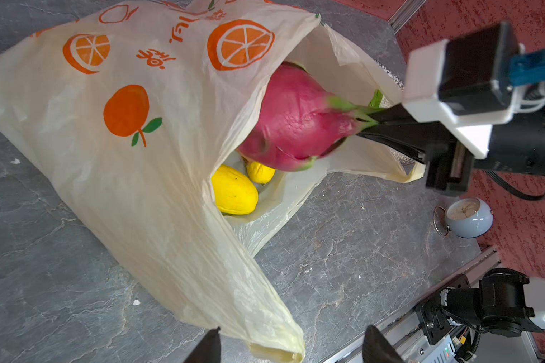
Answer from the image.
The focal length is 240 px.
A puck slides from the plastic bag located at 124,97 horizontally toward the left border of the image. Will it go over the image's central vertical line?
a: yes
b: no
b
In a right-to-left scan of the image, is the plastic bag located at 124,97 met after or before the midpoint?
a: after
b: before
a
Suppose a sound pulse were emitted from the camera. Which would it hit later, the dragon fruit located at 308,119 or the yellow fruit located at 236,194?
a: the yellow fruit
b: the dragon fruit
a
